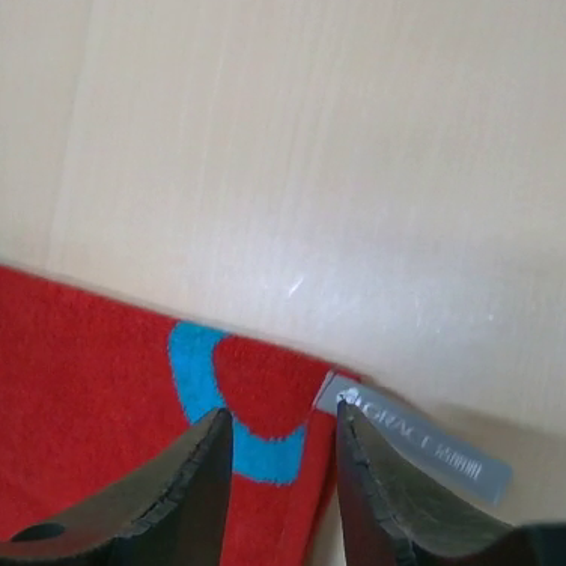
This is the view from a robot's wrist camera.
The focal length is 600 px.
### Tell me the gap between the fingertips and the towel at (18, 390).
Around 16.2 centimetres

